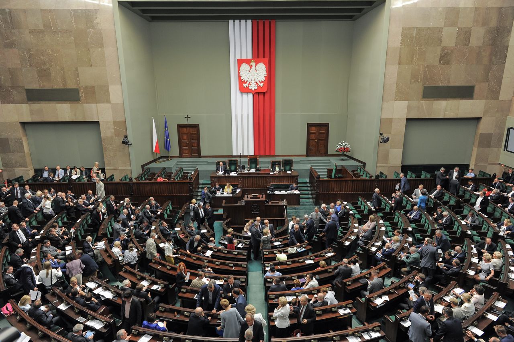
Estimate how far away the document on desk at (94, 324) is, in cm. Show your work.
Edges: (88, 320), (102, 327)
Actual size ~ 30.4 cm
Size in the image = sqrt((102 - 88)**2 + (327 - 320)**2) = 16 px
Focal length ~ 320 px
Depth = focal length * actual size / size in the image = 320 * 30.4 / 16 = 608.0 cm
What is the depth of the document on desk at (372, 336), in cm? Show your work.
Edges: (363, 336), (379, 333)
Actual size ~ 31.2 cm
Size in the image = sqrt((379 - 363)**2 + (336 - 333)**2) = 16 px
Depth = focal length * actual size / size in the image = 320 * 31.2 / 16 = 624.0 cm
